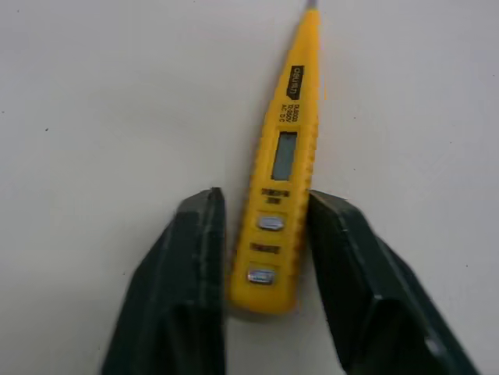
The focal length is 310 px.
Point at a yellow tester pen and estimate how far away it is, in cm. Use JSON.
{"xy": [266, 271], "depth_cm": 8.2}
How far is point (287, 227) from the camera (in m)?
0.086
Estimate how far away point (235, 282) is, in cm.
8.3
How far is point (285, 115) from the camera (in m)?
0.101
